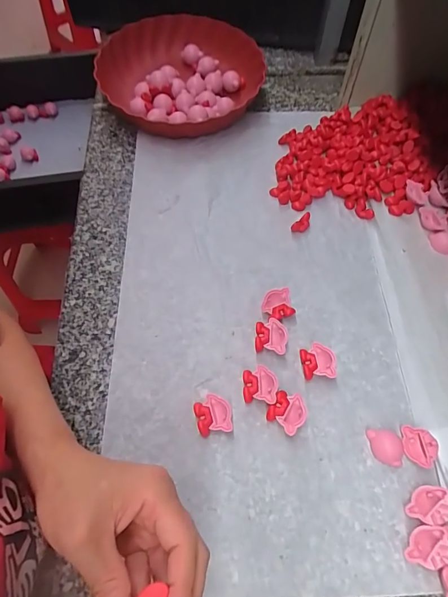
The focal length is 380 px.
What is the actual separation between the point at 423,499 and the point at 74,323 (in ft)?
1.227

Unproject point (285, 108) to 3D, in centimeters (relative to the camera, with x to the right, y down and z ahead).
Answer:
(9.6, -29.8, 59.7)

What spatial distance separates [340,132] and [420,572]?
0.508 m

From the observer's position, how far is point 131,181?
20.11 inches

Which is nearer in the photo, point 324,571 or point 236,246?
point 324,571

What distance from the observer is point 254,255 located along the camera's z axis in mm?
453

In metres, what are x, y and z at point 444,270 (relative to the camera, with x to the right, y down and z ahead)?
(0.252, -0.032, 0.434)

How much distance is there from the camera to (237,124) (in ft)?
1.811

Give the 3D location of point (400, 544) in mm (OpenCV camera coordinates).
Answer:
(148, 207, 320)

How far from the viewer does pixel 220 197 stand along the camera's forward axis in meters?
0.498

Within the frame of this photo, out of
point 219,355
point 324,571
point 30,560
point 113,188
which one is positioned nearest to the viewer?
point 30,560

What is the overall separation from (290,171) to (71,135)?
2.054 feet

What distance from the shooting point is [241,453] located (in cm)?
35.1

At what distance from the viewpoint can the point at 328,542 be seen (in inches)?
12.58

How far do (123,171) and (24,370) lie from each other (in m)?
0.312

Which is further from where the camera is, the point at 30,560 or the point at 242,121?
the point at 242,121

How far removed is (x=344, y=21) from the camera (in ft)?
1.946

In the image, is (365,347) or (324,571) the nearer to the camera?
(324,571)

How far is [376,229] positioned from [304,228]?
0.089 m

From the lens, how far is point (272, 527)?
324 mm

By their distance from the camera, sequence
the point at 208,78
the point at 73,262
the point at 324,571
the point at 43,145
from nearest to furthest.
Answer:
the point at 324,571 → the point at 73,262 → the point at 208,78 → the point at 43,145

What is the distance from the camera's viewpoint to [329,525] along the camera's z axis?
325 mm

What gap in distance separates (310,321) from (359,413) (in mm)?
105
